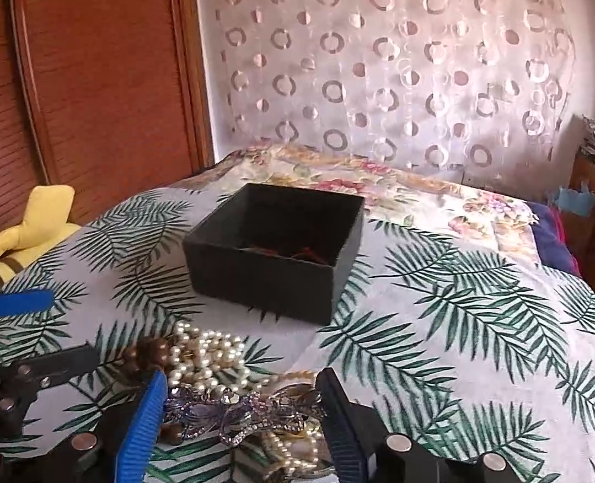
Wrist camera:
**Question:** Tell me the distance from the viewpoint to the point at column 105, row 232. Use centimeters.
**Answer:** 40.4

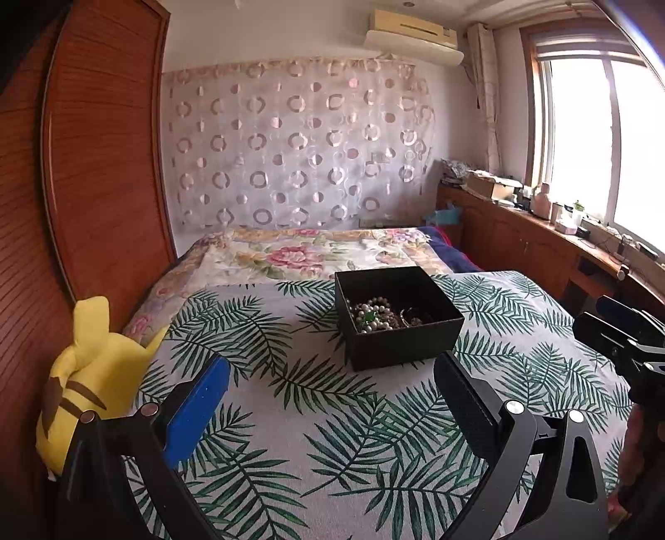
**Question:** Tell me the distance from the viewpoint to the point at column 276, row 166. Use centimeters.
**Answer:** 189.2

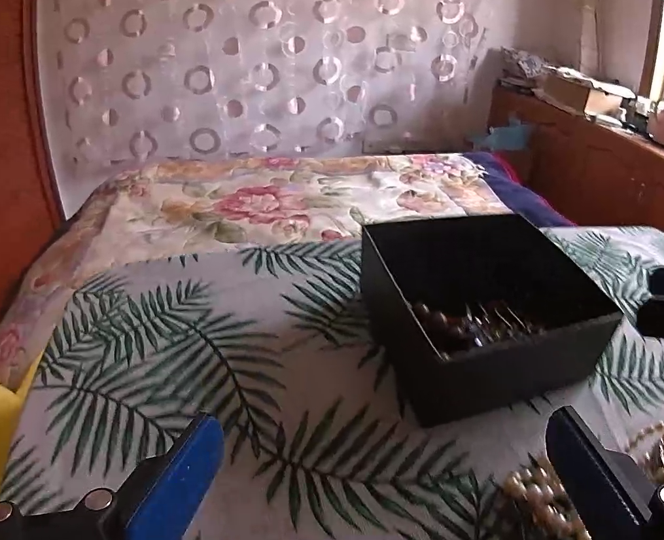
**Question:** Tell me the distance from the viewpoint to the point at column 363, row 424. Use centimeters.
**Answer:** 20.5

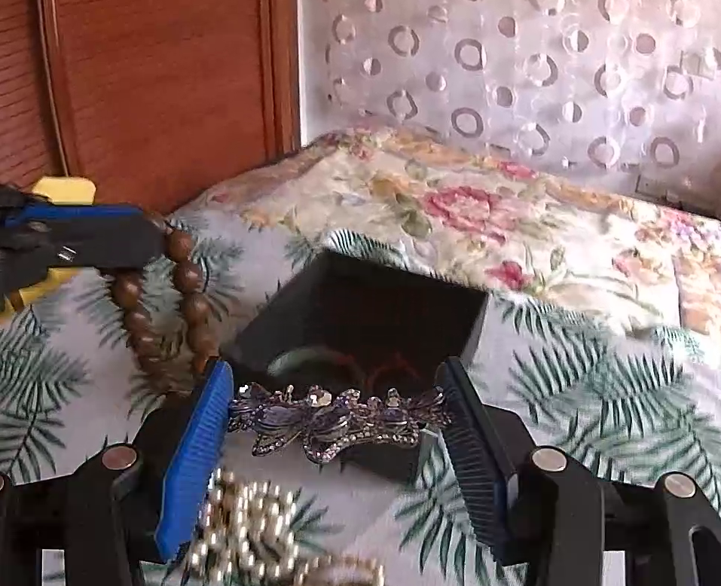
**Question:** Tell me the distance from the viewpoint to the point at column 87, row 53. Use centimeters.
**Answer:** 74.0

